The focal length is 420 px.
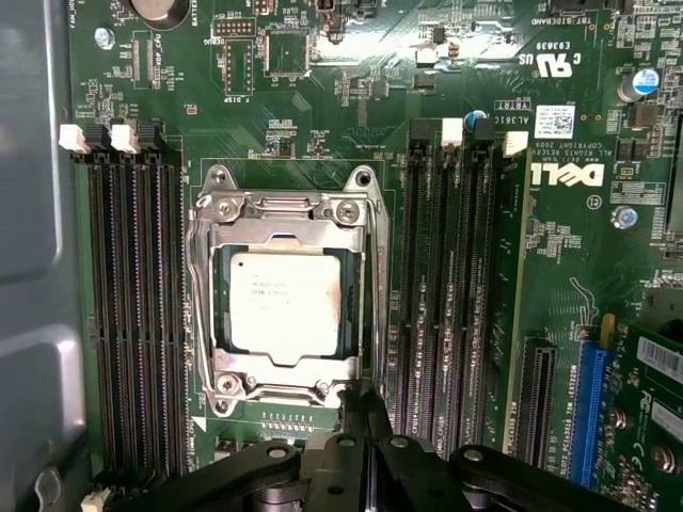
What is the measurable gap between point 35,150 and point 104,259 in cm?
4.7

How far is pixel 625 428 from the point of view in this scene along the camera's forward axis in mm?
130

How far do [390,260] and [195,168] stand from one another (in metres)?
0.08

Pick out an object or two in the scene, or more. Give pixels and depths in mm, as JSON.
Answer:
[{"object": "square silvery-tan metal cpu", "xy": [286, 305], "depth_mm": 158}]

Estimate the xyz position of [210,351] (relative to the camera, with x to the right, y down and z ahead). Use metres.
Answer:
(-0.052, 0.035, 0.169)

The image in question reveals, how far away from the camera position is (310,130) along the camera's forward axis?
0.517ft

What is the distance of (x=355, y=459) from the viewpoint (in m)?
0.11

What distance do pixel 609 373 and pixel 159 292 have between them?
169mm

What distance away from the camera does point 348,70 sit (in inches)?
6.03

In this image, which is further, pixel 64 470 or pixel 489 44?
pixel 64 470

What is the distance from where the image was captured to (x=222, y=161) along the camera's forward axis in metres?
0.16

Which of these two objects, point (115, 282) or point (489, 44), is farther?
point (115, 282)

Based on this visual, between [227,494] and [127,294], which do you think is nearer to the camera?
[227,494]

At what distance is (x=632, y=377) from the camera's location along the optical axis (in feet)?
0.42

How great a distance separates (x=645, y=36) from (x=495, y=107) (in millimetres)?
52

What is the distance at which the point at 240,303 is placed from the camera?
0.527 ft

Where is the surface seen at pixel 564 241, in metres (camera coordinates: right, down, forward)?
(0.081, -0.008, 0.152)

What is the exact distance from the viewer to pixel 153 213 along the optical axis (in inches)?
6.51
